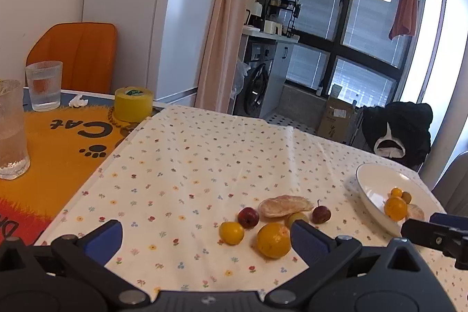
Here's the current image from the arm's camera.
Can you see whether the yellow fruit at (274, 236) or the white plate is farther from the camera? Answer in a sentence.
It's the white plate.
Could you tell me the width of the yellow tape roll? In millimetres, please. Tell me briefly.
Around 75 millimetres, I'd say.
How distant is the yellow tape roll at (132, 101) from the yellow fruit at (274, 236)? In millimetres, please. Answer in a sentence.
The distance is about 357 millimetres.
